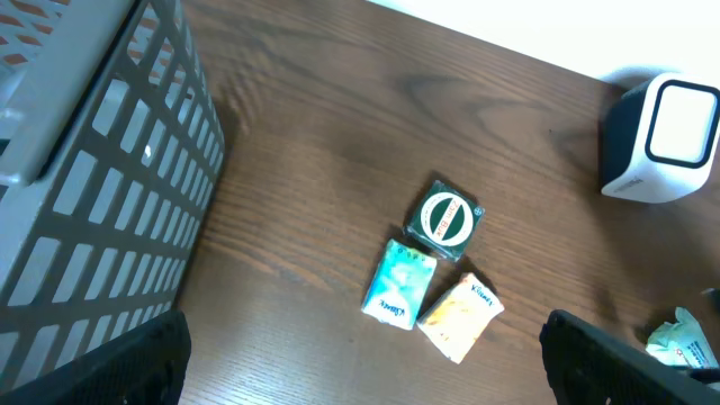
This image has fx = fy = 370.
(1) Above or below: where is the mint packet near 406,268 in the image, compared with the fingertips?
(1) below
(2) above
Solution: (2) above
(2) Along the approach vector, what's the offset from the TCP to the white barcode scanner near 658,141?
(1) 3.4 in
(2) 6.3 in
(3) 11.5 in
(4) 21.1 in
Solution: (3) 11.5 in
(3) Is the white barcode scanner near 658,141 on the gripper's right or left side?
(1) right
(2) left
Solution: (1) right
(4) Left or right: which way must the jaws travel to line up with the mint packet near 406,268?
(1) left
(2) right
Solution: (2) right
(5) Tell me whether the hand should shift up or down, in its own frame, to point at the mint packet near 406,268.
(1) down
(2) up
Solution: (1) down
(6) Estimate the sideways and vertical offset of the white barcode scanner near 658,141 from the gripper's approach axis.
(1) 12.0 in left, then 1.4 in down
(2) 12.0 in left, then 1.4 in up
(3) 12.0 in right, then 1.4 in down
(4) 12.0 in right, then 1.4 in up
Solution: (3) 12.0 in right, then 1.4 in down
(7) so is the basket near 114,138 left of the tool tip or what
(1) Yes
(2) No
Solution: (1) Yes
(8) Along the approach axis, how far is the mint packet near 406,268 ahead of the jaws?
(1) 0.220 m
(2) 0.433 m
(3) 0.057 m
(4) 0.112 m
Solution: (1) 0.220 m
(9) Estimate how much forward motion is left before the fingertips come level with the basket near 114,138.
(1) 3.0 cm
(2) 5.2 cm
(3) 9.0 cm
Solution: (3) 9.0 cm
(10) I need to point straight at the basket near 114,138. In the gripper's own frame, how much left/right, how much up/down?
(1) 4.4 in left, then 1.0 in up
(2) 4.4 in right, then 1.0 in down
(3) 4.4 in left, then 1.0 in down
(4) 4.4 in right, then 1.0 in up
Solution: (1) 4.4 in left, then 1.0 in up
